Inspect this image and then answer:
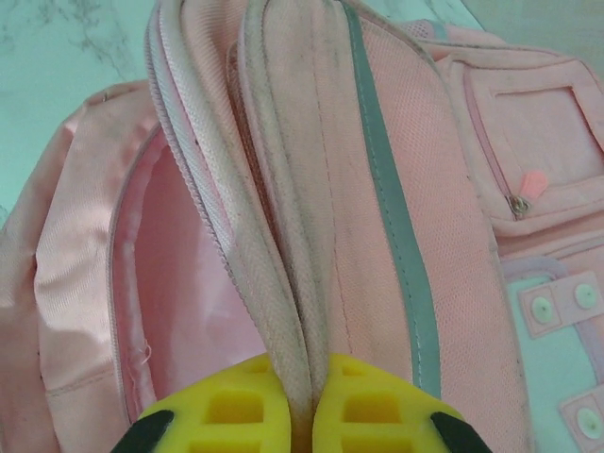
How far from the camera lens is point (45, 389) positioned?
183 millimetres

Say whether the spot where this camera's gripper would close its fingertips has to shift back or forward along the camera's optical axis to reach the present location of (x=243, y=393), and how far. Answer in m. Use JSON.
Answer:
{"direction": "back", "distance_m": 0.022}

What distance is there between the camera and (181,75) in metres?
0.077

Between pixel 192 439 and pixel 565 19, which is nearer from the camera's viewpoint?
pixel 192 439

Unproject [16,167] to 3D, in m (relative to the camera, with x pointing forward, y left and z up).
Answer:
(0.236, 0.183, 0.040)

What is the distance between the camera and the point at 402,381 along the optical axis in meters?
0.075

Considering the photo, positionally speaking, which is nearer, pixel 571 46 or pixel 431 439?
pixel 431 439

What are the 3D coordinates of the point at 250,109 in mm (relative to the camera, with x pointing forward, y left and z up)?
(85, 12, 28)

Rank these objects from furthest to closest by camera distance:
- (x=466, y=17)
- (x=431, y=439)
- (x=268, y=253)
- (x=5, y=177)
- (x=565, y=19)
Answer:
(x=466, y=17), (x=565, y=19), (x=5, y=177), (x=268, y=253), (x=431, y=439)

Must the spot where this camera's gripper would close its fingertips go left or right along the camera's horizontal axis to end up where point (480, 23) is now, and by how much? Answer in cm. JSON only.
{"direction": "right", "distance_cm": 19.0}

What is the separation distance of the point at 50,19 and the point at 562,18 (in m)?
0.427

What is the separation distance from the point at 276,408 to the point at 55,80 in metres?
0.288

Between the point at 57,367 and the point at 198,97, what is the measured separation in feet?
0.583

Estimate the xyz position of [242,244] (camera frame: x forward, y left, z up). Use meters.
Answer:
(0.074, 0.012, -0.003)

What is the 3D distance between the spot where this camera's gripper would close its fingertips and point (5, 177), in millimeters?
245

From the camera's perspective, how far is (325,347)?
0.259ft

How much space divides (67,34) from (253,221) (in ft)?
0.936

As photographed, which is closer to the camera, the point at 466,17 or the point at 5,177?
the point at 5,177

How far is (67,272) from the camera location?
0.190m

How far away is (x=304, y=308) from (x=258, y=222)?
21 millimetres

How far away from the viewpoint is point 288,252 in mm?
81

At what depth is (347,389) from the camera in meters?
0.072

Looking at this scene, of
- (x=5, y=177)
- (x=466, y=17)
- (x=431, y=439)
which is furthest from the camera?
(x=466, y=17)

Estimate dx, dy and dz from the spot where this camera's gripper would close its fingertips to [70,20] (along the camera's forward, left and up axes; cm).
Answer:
(17.6, 17.0, 18.9)

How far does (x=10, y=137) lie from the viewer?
0.240m

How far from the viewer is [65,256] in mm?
191
